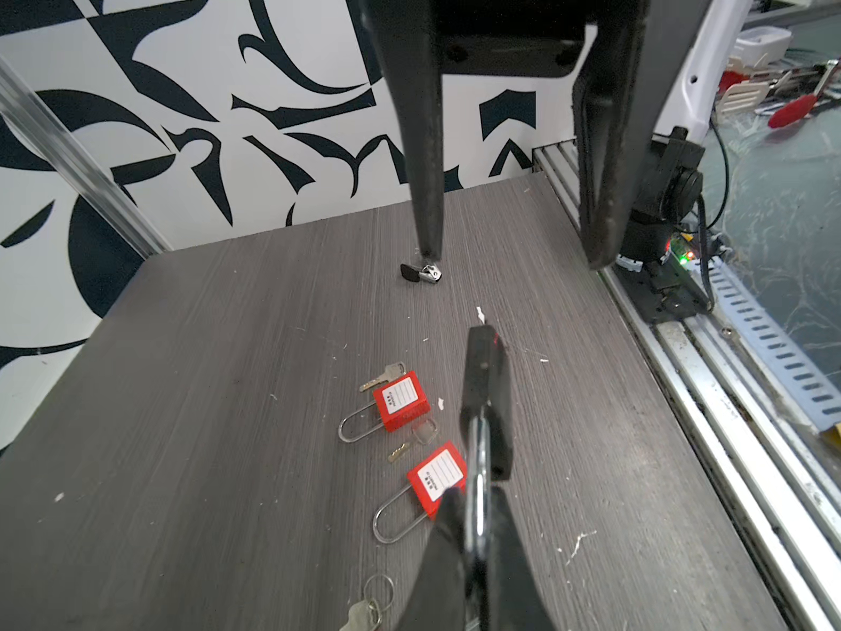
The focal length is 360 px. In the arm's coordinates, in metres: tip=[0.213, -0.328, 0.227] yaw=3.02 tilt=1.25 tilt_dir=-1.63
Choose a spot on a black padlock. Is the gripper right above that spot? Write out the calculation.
Black padlock: pixel (488, 396)
Where the gripper would land: (528, 615)
Offset right in the image ≈ 0.010 m, ignoring height (the point only appears left of the landing spot because of the viewpoint)
Offset up in the image ≈ 0.019 m
Image right, in the arm's axes = (cos(yaw), sin(yaw)) = (cos(3.02), sin(3.02)) = (-0.993, 0.121)
Image up, in the arm's axes = (-sin(yaw), cos(yaw)) = (-0.121, -0.993)
Move = offset right × image right + offset up × image up = 0.010 × (-0.993, 0.121) + 0.019 × (-0.121, -0.993) = (-0.012, -0.018) m
Target = tip + move = (0.213, -0.328) + (-0.012, -0.018) = (0.201, -0.346) m
Distance to move = √((-0.012)² + (-0.018)²) = 0.022 m
Lined up (within 0.02 m)? 0.022 ≥ 0.02, so no
